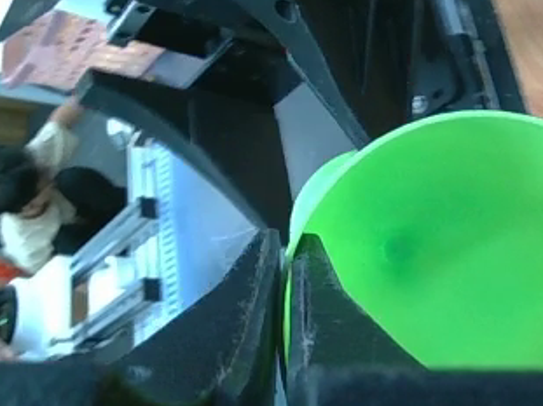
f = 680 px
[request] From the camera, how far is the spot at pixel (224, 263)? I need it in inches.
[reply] 29 in
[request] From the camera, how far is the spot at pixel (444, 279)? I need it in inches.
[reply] 7 in
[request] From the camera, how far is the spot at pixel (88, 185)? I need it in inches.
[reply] 97 in
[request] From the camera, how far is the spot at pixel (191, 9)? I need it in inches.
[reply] 11 in
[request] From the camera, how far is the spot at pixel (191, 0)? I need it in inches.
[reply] 10 in
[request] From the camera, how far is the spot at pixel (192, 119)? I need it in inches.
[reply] 12 in
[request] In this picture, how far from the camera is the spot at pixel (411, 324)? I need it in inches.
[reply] 7 in
